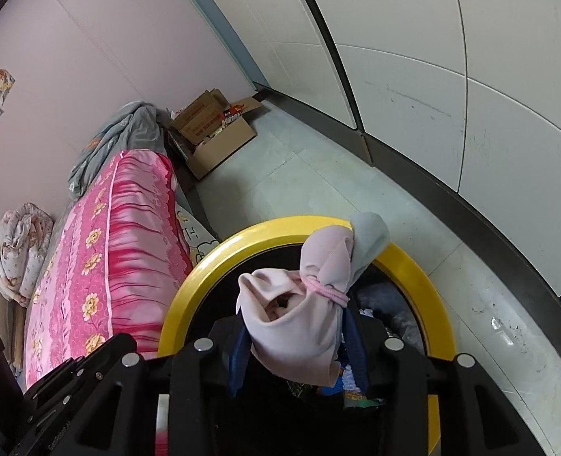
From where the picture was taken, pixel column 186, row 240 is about 58 cm away.
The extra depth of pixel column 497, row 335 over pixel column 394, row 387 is 37 cm.
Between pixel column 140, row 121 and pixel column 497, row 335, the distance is 167 cm.
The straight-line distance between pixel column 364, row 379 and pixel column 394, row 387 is 1 cm.
